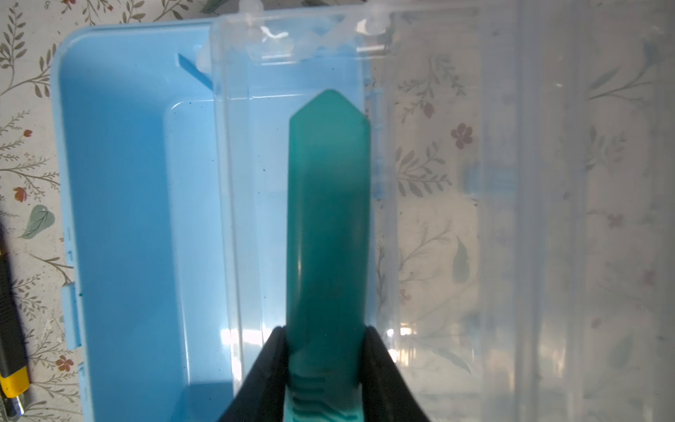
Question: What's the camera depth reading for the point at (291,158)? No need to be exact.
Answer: approximately 8 cm

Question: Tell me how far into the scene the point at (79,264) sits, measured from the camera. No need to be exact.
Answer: approximately 12 cm

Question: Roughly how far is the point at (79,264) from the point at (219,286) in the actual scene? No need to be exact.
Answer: approximately 9 cm

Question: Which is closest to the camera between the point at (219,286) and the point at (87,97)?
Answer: the point at (87,97)

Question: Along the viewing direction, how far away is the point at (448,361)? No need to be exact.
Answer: approximately 19 cm

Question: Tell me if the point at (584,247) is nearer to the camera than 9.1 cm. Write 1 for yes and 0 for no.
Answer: 0

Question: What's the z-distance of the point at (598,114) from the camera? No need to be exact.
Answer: approximately 17 cm

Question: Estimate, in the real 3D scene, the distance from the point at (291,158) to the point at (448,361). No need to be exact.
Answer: approximately 20 cm

